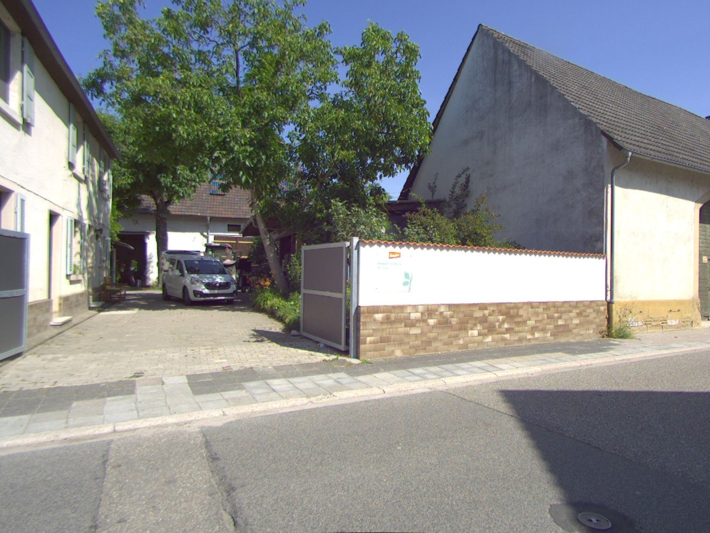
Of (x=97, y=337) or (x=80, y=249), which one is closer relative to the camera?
(x=97, y=337)

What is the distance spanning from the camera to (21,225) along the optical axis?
854cm

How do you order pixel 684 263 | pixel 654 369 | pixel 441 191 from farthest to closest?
pixel 441 191, pixel 684 263, pixel 654 369

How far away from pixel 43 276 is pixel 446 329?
8772 millimetres

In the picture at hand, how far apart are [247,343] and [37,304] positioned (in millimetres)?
4712

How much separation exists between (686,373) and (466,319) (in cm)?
354

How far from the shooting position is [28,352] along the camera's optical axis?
704cm

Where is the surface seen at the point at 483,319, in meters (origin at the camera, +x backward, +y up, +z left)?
(-8.57, -1.01, -2.57)

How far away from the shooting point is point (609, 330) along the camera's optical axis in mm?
10188

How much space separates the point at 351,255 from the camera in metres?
7.32

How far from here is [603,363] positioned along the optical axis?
7.28m

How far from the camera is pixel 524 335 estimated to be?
29.7 ft

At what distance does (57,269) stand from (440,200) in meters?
11.7

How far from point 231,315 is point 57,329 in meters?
4.12

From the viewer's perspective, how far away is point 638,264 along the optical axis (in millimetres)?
11178

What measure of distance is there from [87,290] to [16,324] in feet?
27.3

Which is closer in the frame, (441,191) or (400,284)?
(400,284)

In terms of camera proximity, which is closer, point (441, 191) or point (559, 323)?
point (559, 323)

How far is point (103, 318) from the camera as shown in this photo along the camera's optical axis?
37.0ft

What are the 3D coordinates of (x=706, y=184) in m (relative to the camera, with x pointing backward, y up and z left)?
(-12.93, 2.44, -10.84)

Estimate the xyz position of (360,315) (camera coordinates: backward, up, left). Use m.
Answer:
(-7.25, -0.78, -0.10)

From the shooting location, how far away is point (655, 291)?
1161cm

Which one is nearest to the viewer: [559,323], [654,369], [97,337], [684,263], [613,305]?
[654,369]
